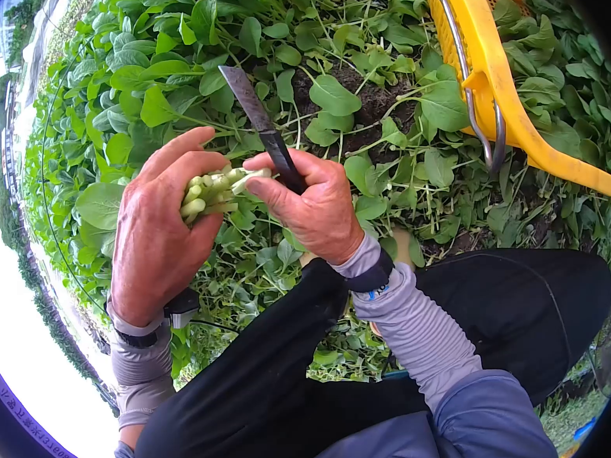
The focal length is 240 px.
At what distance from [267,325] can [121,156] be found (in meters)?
0.349

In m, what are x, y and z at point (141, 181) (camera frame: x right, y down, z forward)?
(-0.120, -0.035, 0.143)

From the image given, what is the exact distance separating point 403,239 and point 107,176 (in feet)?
1.996

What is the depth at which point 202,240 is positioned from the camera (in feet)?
0.589

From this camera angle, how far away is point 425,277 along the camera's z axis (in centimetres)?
38.9

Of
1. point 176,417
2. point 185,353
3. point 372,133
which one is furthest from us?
point 185,353

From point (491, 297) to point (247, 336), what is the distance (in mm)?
370

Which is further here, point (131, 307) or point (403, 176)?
point (403, 176)

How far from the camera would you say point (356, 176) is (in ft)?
1.195

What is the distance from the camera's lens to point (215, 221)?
0.194m

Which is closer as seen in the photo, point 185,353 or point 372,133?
point 372,133

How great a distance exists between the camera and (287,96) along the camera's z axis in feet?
1.199

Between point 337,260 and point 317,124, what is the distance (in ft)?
0.791

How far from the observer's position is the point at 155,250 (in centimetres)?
14.1

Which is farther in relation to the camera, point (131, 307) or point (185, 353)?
point (185, 353)

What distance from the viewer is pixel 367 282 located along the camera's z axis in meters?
0.247

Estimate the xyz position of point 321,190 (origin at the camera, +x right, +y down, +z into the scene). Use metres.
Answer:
(0.014, -0.035, 0.218)

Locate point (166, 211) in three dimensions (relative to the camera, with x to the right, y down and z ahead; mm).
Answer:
(-93, -12, 141)

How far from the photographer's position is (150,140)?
0.999ft

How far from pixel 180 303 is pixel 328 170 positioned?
19.2cm

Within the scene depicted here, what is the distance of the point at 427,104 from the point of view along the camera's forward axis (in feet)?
0.820

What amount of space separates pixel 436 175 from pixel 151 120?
457 mm

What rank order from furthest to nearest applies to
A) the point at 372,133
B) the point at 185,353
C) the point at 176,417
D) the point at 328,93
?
the point at 185,353, the point at 372,133, the point at 328,93, the point at 176,417
